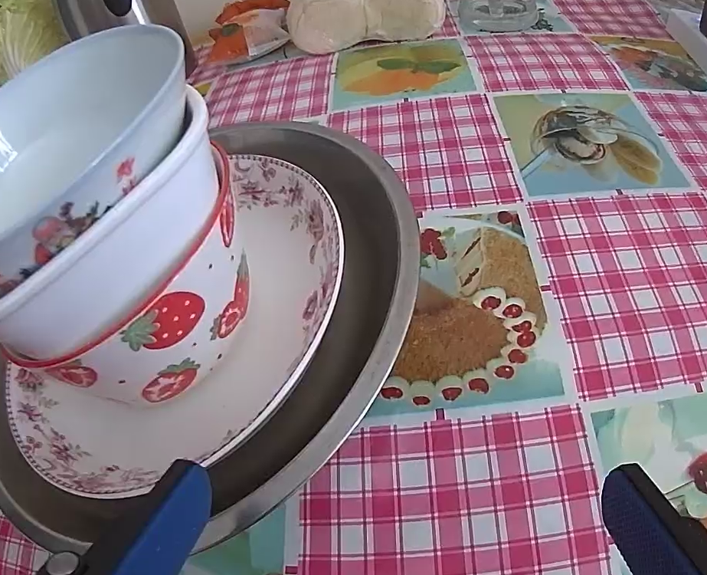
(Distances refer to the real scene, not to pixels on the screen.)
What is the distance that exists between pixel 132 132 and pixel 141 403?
109 mm

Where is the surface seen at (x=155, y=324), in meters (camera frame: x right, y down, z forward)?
(-0.061, 0.010, 0.135)

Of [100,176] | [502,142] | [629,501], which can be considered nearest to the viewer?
[629,501]

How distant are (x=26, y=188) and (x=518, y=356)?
0.22m

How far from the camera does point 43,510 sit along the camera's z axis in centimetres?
13.5

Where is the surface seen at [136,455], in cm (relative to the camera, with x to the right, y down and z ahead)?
(-8.9, 6.5, 16.6)

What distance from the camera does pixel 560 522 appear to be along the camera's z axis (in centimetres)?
15.3

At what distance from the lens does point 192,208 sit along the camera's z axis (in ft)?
0.44

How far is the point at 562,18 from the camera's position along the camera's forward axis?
0.42 m

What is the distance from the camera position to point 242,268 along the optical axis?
0.17m

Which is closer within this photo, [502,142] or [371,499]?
[371,499]

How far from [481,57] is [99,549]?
1.364 ft

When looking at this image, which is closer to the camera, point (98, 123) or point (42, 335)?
point (42, 335)

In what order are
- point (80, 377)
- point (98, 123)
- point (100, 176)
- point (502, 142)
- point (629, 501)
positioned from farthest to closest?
1. point (502, 142)
2. point (98, 123)
3. point (80, 377)
4. point (100, 176)
5. point (629, 501)

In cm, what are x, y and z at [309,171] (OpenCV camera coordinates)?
(-2.2, -5.6, 22.4)

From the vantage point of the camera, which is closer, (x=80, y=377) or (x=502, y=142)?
(x=80, y=377)

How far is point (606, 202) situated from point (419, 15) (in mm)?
266

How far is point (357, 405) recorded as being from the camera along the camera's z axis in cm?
13.5

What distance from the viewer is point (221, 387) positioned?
0.585 ft

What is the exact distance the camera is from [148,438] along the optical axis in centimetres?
17.2

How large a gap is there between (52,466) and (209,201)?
0.12 m

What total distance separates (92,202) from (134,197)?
1.2cm

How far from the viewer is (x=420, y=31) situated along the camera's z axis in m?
0.41
